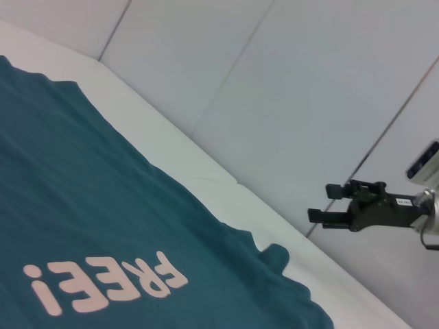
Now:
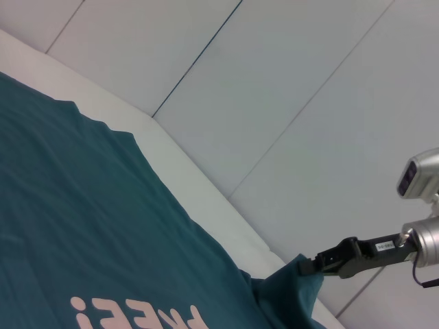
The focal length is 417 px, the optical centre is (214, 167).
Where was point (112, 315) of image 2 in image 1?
[71, 276]
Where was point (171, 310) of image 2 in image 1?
[136, 259]
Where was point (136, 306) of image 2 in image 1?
[98, 262]
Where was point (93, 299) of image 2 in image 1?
[49, 264]
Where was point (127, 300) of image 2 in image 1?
[87, 258]
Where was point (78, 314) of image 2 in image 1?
[33, 282]
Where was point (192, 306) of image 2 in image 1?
[158, 252]
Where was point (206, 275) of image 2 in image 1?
[171, 219]
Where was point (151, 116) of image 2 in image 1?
[97, 59]
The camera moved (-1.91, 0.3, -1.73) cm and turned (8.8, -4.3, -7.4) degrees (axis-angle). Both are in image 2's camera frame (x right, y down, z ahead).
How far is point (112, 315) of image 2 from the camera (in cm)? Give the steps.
In image 1: (71, 276)
Lens distortion: small
Corrected for the turn = (71, 276) rotated by (-8.8, 4.3, 7.4) degrees = (82, 326)
Parallax in x = 82 − 112 = -30 px
Pixels from centre = 82 − 214 = -132 px
Depth = (focal length × move right − pixels from centre × move ahead) ÷ parallax = (417 × (-1.91) − (-132) × (-1.73)) ÷ (-30) = (-796.47 − 228.36) ÷ (-30) = -1024.83 ÷ (-30) = 34.2 cm
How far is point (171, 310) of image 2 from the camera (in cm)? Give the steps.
In image 1: (136, 259)
Lens distortion: small
Corrected for the turn = (136, 259) rotated by (-8.8, 4.3, 7.4) degrees = (149, 318)
Parallax in x = 149 − 171 = -22 px
Pixels from centre = 149 − 214 = -65 px
Depth = (focal length × move right − pixels from centre × move ahead) ÷ parallax = (417 × (-1.91) − (-65) × (-1.73)) ÷ (-22) = (-796.47 − 112.45) ÷ (-22) = -908.92 ÷ (-22) = 41.3 cm
